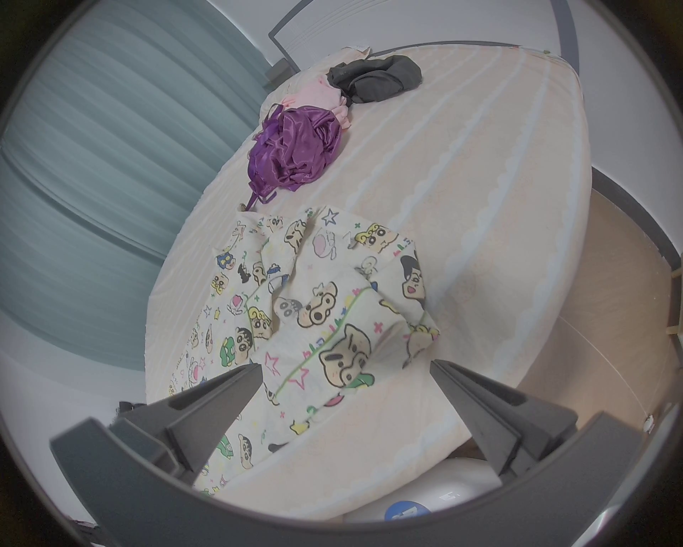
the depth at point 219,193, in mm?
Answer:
It's about 653 millimeters away.
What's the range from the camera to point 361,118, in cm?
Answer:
That's 32.2 centimeters.
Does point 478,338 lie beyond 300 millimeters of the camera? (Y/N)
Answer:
N
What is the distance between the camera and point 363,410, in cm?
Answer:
Somewhere near 13.7 centimeters.
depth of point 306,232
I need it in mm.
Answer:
It's 247 millimeters away.
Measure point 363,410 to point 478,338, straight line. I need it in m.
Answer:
0.113 meters
